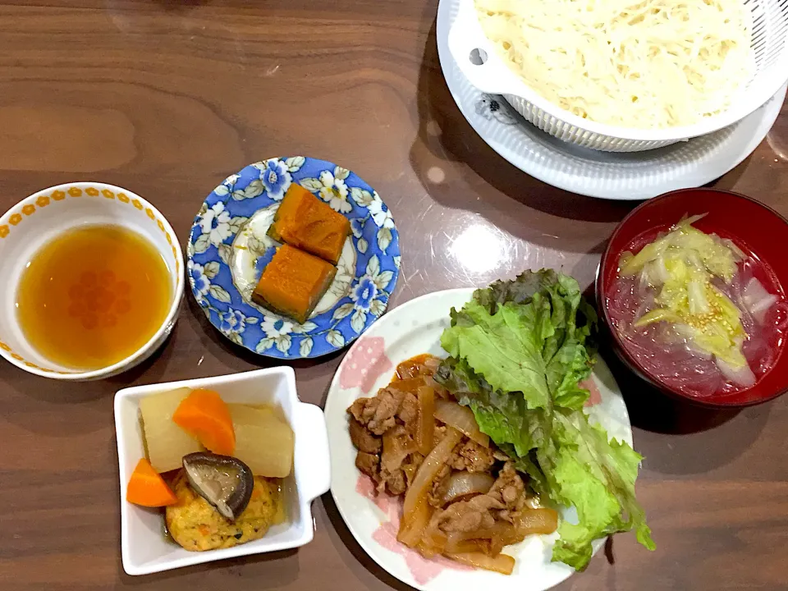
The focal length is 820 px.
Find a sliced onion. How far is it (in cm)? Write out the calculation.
Position in the image: (429, 471)
Edge pixels: (402, 519), (455, 429)
Size in pixels = √((455 - 402)² + (519 - 429)²) = 104 px
Real size ≈ 7.0 cm
Depth = focal length × real size / size in pixels = 820 × 7.0 / 104 = 55.2 cm
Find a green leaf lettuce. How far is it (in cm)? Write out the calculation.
Position in the image: (544, 402)
Edge pixels: (490, 286), (606, 535)
Size in pixels = √((606 - 490)² + (535 - 286)²) = 275 px
Real size ≈ 18.0 cm
Depth = focal length × real size / size in pixels = 820 × 18.0 / 275 = 53.7 cm
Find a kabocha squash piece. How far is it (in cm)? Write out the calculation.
Position in the image: (293, 283)
Edge pixels: (258, 303), (327, 263)
Size in pixels = √((327 - 258)² + (303 - 263)²) = 80 px
Real size ≈ 5.5 cm
Depth = focal length × real size / size in pixels = 820 × 5.5 / 80 = 56.4 cm
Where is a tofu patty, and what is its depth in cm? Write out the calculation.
Position in the image: (214, 526)
Edge pixels: (167, 522), (277, 511)
Size in pixels = √((277 - 167)² + (522 - 511)²) = 111 px
Real size ≈ 6.7 cm
Depth = focal length × real size / size in pixels = 820 × 6.7 / 111 = 49.5 cm
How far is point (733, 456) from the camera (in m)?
0.58
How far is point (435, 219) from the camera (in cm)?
61.1
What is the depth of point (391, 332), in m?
0.57
